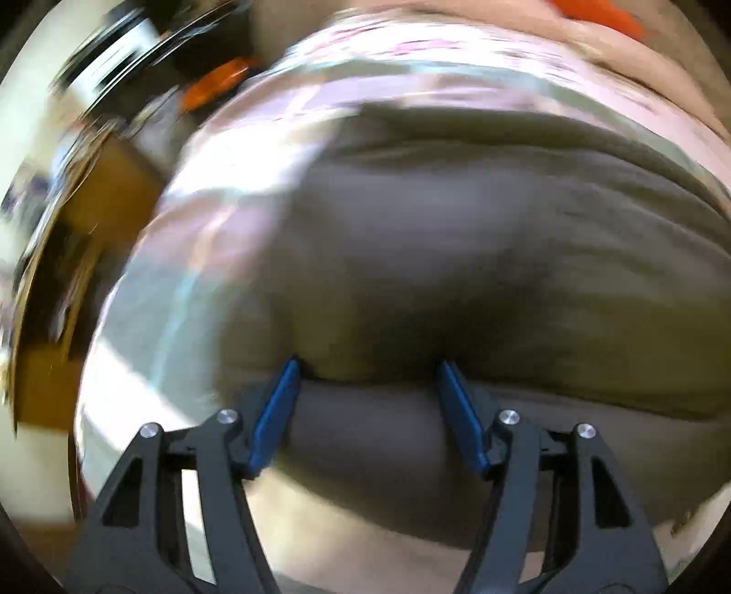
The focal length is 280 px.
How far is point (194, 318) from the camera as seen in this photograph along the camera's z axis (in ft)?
0.921

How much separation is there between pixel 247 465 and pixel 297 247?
102 millimetres

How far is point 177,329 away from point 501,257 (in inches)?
13.32

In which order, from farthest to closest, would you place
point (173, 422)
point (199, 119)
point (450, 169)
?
point (199, 119) → point (173, 422) → point (450, 169)

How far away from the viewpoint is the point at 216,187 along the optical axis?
0.341 m

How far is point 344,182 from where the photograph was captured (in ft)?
0.463

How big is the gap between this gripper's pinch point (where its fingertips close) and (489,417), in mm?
68

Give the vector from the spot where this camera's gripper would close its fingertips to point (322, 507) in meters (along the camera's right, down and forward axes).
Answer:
(-0.037, 0.156, 0.064)

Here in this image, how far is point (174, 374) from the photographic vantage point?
0.877 feet

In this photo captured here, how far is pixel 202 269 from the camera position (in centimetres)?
29.8

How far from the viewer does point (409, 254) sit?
11.4 centimetres

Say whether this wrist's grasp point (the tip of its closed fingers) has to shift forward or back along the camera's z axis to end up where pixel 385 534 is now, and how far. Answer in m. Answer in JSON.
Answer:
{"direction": "forward", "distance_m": 0.047}

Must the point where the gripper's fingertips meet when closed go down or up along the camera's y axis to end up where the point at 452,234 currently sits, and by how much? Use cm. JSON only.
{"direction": "up", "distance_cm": 5.9}

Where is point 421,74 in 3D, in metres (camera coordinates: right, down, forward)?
(0.093, -0.354, 0.348)

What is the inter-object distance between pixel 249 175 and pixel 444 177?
29.9cm

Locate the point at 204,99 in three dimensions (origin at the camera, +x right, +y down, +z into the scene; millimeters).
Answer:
(-579, -700, 715)

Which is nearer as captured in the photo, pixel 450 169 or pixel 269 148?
pixel 450 169

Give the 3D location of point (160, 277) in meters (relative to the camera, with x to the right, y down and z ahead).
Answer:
(-0.286, -0.021, 0.318)

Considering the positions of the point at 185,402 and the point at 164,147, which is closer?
the point at 185,402

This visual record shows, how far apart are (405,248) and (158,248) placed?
1.317 ft

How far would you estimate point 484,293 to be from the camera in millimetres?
105

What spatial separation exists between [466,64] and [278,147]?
35.8 cm

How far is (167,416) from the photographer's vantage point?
25.3cm

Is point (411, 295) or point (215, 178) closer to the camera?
point (411, 295)

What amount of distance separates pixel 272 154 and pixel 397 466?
377mm

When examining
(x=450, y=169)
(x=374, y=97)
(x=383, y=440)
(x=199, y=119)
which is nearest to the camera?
(x=383, y=440)

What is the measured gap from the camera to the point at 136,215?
0.904 meters
